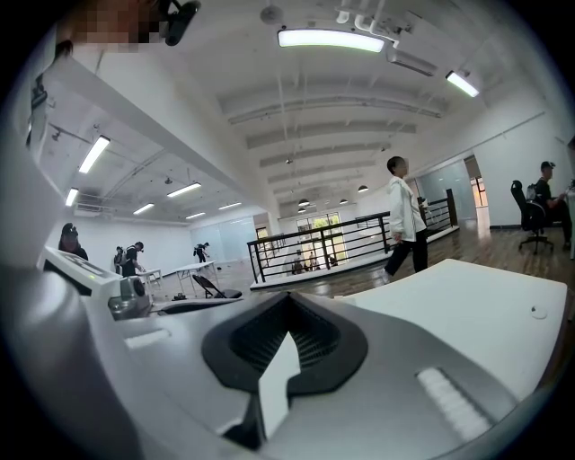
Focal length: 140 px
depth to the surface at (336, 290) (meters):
1.9
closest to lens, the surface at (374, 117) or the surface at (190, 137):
surface at (190, 137)
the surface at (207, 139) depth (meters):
1.4
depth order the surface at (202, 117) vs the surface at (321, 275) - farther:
surface at (321, 275)
